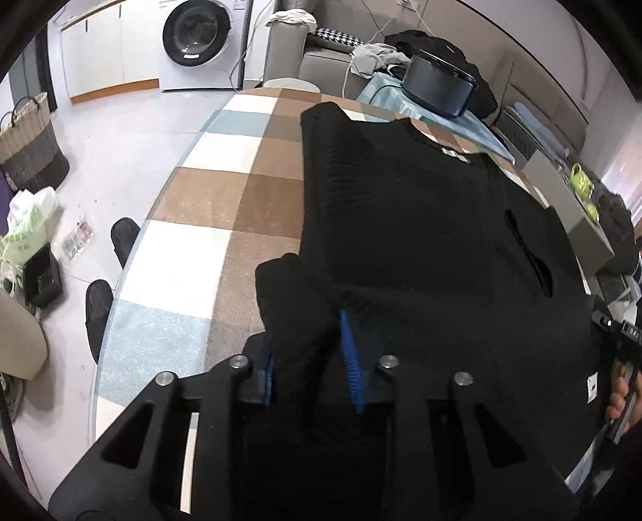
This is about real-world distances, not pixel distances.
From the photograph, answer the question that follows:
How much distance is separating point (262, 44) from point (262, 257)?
6.441ft

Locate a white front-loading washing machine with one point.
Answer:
(196, 40)

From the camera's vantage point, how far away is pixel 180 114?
4.335 feet

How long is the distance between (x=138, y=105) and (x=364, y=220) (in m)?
2.199

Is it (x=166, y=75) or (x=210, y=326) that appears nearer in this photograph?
(x=210, y=326)

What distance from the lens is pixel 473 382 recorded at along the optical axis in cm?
6.2

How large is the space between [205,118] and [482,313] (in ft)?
5.517

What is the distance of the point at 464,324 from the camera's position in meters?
0.164

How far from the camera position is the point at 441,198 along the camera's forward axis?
256 millimetres

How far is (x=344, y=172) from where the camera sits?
226 millimetres

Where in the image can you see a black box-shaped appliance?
(437,82)

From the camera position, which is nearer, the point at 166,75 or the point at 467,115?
the point at 467,115

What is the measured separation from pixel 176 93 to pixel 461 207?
7.322ft

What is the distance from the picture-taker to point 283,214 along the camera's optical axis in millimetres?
199

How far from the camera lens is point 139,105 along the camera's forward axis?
1.373 meters

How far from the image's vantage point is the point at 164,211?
6.97 inches

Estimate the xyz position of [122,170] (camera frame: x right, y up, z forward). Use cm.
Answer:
(-97.0, 41.1, 93.9)

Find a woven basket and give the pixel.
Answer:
[29,140]

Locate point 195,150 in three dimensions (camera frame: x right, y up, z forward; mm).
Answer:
(-126, 108, 229)

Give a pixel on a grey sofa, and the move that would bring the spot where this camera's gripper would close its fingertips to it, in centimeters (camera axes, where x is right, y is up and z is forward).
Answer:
(321, 52), offset (5.2, 142.9, 119.9)

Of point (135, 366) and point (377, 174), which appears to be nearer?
point (135, 366)
